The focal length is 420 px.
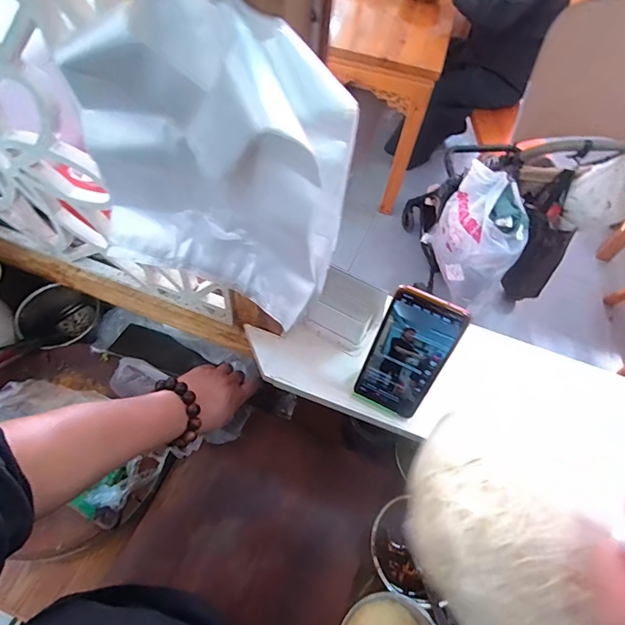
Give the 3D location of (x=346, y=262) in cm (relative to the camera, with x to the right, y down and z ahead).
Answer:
(15.4, -22.3, 186.5)

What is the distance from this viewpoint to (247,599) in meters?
0.55

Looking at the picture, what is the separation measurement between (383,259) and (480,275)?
720 mm

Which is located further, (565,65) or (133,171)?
(565,65)

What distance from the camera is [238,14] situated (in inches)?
8.94

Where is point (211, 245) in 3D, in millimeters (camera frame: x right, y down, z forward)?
(-92, -60, 378)

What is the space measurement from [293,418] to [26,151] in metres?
0.52

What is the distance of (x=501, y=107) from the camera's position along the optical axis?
1803 mm

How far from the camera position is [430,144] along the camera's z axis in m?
2.18

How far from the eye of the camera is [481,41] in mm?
1706

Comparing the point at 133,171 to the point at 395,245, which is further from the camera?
the point at 395,245

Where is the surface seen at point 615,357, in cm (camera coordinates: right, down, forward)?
(118.9, 17.9, 163.5)

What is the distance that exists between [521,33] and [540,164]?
0.78 m

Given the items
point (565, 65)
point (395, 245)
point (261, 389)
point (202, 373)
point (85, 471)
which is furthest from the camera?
point (395, 245)

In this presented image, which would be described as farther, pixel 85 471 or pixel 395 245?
pixel 395 245

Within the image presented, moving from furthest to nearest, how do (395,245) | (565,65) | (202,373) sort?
(395,245) > (565,65) > (202,373)

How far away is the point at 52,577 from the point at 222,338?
0.41 meters

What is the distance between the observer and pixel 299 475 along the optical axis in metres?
0.65

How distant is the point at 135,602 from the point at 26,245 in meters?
0.56

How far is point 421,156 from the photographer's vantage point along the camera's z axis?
7.315ft

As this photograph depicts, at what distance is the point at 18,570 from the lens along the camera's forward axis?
22.45 inches

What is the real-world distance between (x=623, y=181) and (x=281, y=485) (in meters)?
1.21

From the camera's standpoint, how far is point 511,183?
3.881ft
